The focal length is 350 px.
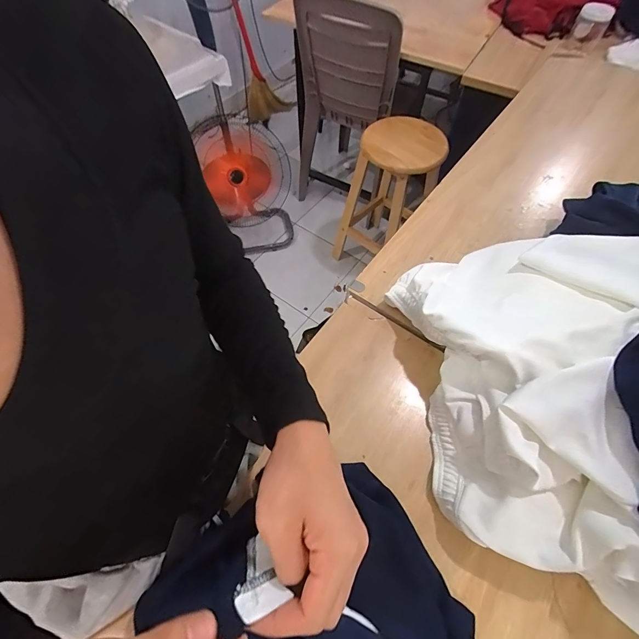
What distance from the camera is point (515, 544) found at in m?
0.403

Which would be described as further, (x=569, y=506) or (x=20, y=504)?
(x=569, y=506)

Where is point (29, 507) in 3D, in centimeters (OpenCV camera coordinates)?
(-24.8, 16.1, 30.0)

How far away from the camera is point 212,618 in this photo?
22.6 cm

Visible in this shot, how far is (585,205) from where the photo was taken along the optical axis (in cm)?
64.5

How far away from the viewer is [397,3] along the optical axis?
202.4 cm

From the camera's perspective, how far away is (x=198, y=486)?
1.230ft

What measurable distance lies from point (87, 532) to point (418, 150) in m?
1.325

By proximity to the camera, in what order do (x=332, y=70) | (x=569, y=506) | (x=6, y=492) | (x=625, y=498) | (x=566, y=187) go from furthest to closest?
(x=332, y=70) > (x=566, y=187) > (x=569, y=506) > (x=625, y=498) > (x=6, y=492)

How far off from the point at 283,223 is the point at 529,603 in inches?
70.67

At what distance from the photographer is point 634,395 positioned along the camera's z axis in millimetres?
405

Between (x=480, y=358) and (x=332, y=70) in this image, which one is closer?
(x=480, y=358)

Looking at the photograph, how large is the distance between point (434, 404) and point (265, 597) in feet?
1.166

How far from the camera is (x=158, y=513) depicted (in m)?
0.341

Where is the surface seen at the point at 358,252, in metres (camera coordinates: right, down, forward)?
(0.195, -0.332, 1.747)

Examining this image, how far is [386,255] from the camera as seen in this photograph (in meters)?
0.719

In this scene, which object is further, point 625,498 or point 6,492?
point 625,498

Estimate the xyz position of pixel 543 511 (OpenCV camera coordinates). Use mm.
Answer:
(260, 223, 407)

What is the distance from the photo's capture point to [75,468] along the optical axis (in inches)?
12.86

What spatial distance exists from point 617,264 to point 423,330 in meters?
0.284

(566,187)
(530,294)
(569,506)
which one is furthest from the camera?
(566,187)

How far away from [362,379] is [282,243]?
4.811 feet

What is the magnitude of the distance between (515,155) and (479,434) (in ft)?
2.543
